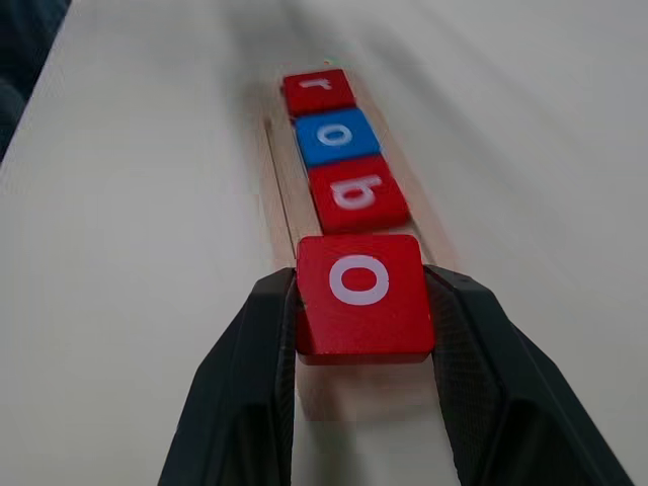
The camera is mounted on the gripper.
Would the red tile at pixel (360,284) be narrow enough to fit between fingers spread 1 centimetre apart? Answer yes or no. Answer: no
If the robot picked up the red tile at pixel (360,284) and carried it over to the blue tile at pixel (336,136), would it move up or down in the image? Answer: up
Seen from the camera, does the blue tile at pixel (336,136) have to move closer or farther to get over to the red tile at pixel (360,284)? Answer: closer
